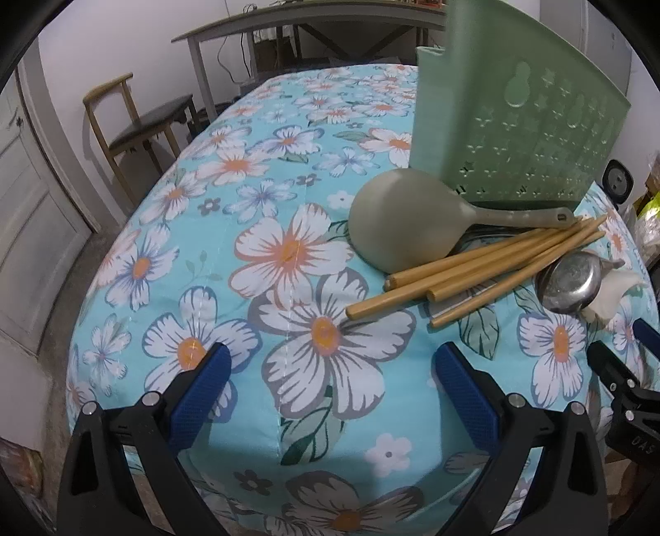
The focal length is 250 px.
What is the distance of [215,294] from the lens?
0.398ft

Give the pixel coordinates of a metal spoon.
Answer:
(571, 283)

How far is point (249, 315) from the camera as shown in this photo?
0.373ft

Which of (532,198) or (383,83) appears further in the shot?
(383,83)

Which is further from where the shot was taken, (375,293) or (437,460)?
(375,293)

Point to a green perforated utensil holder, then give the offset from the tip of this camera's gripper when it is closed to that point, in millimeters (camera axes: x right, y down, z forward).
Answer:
[515,123], offset (92, -111, -48)

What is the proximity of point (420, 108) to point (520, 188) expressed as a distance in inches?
3.24

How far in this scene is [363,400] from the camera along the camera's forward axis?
0.088 metres

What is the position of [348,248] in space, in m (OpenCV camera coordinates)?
(0.010, -0.016, 0.133)

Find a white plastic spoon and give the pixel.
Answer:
[610,297]

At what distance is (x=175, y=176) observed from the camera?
0.191m

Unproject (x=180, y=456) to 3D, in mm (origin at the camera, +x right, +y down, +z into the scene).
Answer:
(-66, 79, 76)

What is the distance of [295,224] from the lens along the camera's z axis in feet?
0.474

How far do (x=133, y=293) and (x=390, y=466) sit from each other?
0.164m

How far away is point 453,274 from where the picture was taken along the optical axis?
0.109m

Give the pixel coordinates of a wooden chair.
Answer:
(136,123)

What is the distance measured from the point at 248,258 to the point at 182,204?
0.088 m

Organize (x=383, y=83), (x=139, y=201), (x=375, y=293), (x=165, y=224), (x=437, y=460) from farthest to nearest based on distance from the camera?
(x=139, y=201) > (x=383, y=83) > (x=165, y=224) > (x=375, y=293) > (x=437, y=460)

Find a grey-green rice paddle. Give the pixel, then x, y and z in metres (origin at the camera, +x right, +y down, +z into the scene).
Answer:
[404,222], at (0.035, -0.025, 0.112)

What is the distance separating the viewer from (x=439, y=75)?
8.3 centimetres

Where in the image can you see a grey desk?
(302,16)

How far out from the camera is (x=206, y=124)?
118.2 cm

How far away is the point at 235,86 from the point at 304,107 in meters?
1.938
